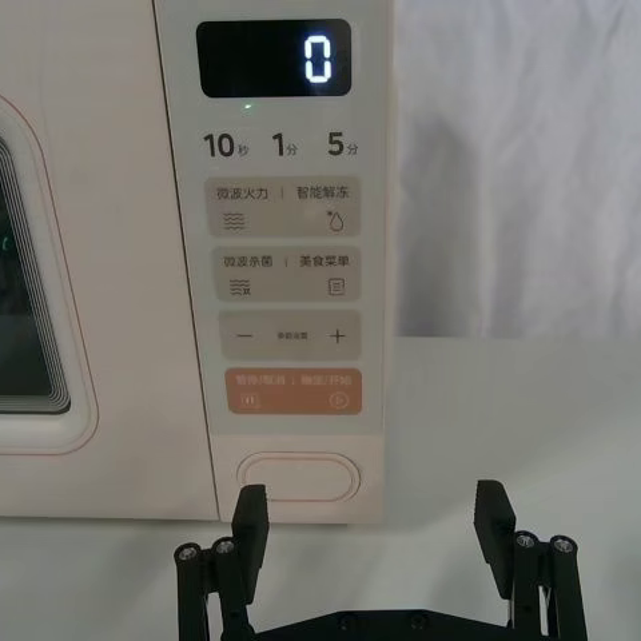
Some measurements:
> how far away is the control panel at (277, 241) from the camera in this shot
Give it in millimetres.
approx. 203mm
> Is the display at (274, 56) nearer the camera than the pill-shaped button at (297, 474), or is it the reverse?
the display
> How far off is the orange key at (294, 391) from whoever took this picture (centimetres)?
approx. 22.8cm
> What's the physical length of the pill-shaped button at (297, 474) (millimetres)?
approx. 56mm
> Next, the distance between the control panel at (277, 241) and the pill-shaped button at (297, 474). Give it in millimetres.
approx. 111mm
